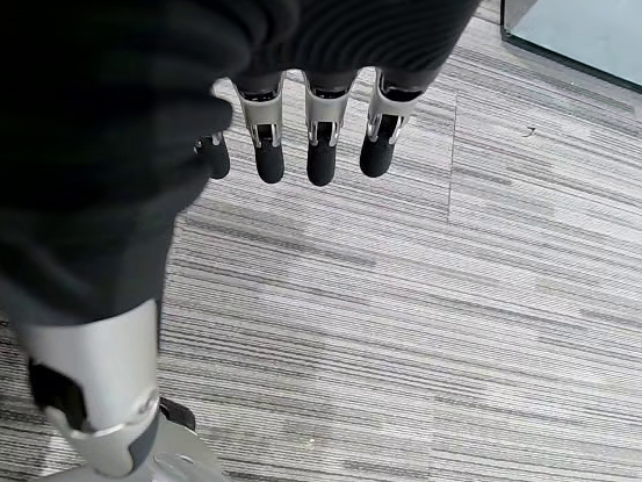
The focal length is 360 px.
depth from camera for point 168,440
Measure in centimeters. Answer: 25.5 centimeters
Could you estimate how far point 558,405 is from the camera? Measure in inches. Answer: 24.3 inches
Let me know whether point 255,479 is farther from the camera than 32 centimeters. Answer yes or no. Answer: Yes
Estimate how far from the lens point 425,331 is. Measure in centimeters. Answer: 59.3 centimeters
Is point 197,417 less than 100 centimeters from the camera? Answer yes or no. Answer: Yes
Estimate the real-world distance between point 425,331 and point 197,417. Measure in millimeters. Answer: 367 millimeters
